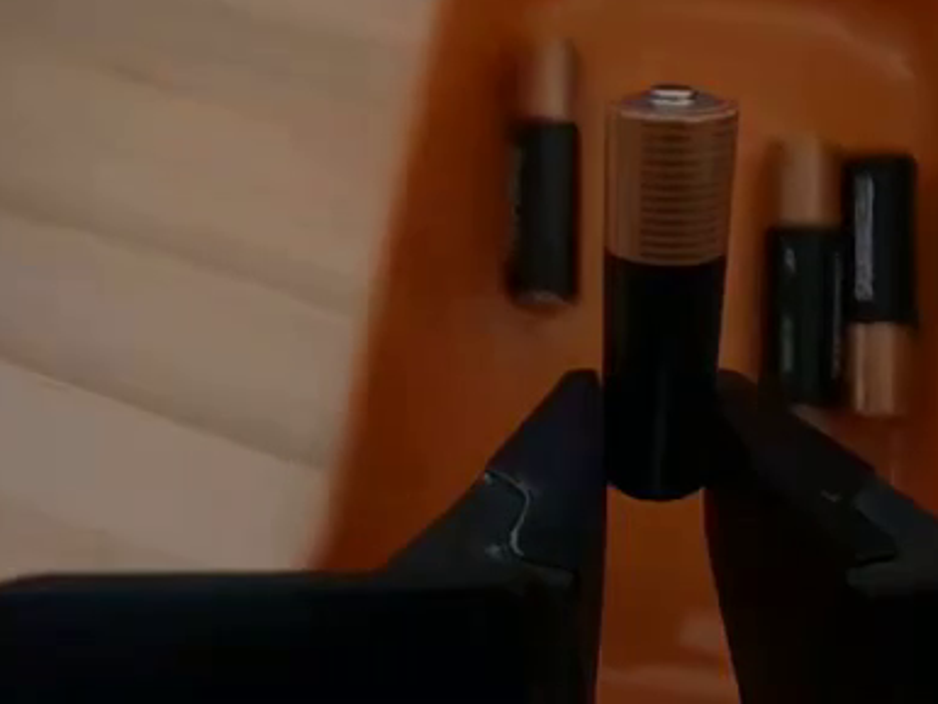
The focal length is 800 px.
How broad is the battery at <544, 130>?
That'd be about 1.3 cm.
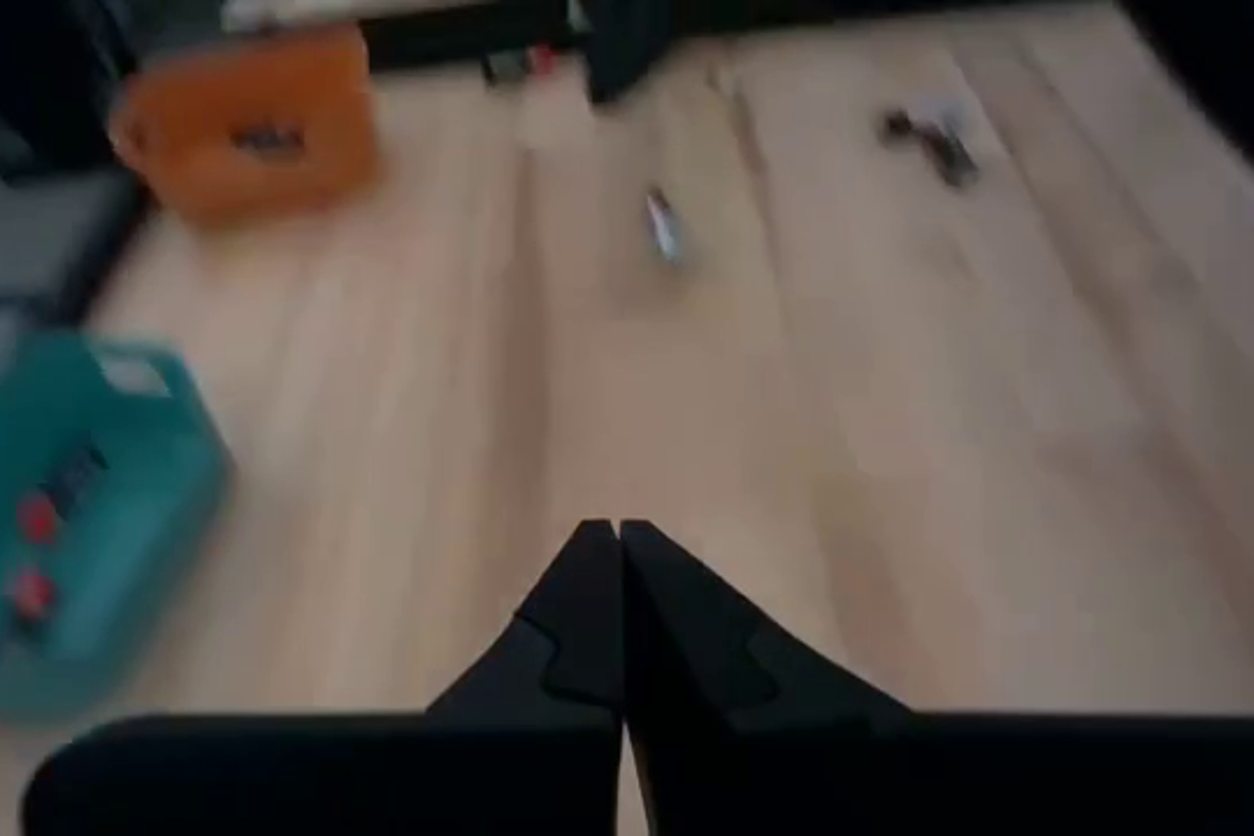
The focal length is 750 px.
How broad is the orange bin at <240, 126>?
That'd be about 15.0 cm.
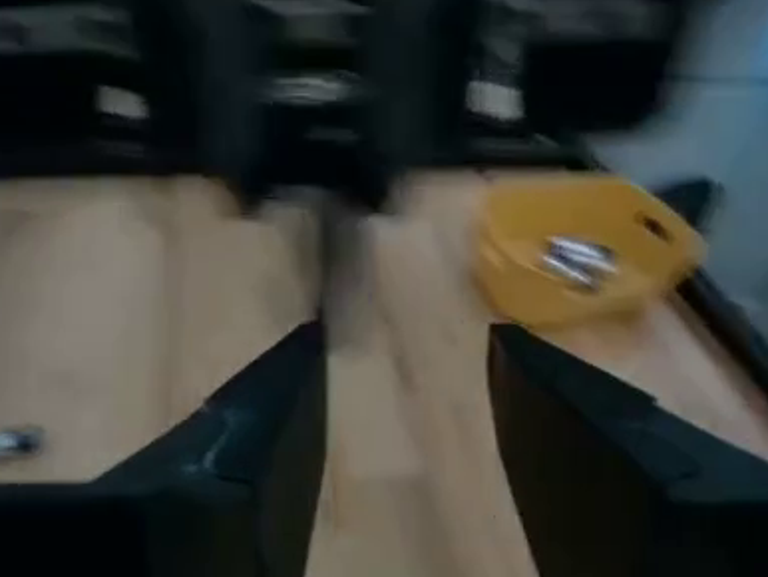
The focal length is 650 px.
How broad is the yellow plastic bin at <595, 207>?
That'd be about 16.6 cm.
